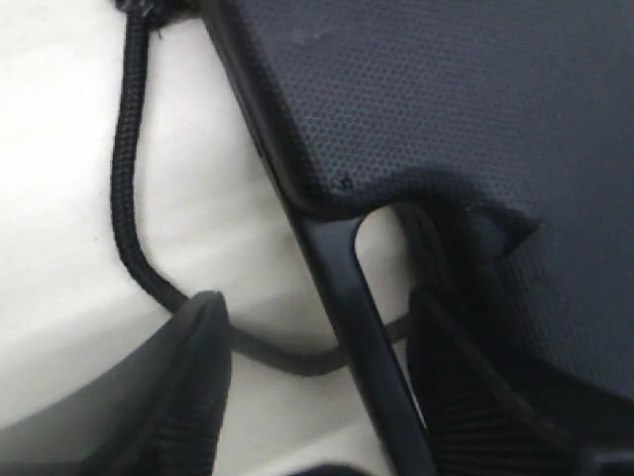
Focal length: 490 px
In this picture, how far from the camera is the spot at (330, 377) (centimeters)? The camera is 18.3 cm from the spot at (330, 377).
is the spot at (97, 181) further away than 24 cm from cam no
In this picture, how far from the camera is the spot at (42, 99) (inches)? Estimated at 6.2 in.
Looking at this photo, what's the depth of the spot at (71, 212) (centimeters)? Its depth is about 16.3 cm.
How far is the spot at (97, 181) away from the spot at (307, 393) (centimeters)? 10.6 cm or so.
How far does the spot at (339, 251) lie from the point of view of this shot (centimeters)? It's roughly 13.3 cm from the lens.
